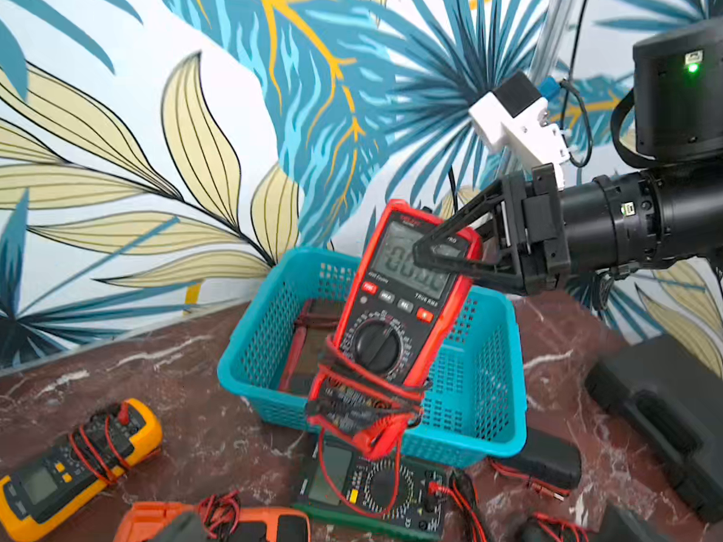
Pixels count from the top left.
Scanning the picture left to right like English text, which would you reach first, the orange multimeter near [91, 456] or the green-edged multimeter near [362, 476]?
The orange multimeter
Does hugging the left side of the frame give more or less clearance from the basket near [475, 398] than hugging the right side?
More
Suppose this picture is shown in an ordinary, unmirrored preview. Does the red multimeter near [402, 307] appear on the left or right side of the orange multimeter near [91, 456]?
Right
Which way, left or right, should you tell someone standing behind the camera and facing the same way to turn so the basket near [475, 398] is straight ahead?
Right
